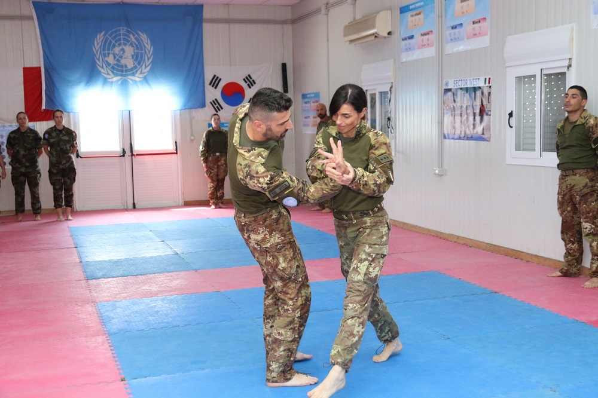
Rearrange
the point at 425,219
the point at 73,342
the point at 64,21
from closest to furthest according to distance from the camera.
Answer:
1. the point at 73,342
2. the point at 425,219
3. the point at 64,21

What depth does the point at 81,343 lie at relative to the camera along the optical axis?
15.4 ft

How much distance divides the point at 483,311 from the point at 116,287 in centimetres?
350

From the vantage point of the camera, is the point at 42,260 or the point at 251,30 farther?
the point at 251,30

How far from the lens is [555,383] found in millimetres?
3777

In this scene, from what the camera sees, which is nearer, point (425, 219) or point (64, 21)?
point (425, 219)

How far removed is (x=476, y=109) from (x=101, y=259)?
4.88 m

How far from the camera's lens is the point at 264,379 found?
3.94 m

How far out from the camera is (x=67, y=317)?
5.39 m

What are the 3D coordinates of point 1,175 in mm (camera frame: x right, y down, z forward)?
(-5276, -408, 11484)

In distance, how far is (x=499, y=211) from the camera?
755 cm

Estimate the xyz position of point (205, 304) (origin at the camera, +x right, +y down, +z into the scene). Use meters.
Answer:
(-0.82, 0.92, 5.67)

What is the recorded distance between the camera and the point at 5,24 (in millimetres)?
11930

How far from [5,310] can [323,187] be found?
11.8 feet

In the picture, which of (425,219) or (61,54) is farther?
(61,54)

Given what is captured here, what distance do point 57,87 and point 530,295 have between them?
31.7 feet

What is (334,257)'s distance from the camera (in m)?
7.64

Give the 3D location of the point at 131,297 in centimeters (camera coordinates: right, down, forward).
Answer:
(-155, 91, 600)

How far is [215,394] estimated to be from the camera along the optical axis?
3.71 m

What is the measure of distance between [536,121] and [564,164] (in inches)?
37.0

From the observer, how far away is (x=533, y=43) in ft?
22.2

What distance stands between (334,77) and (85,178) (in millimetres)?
5271

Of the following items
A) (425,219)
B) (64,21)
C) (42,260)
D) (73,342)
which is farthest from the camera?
(64,21)
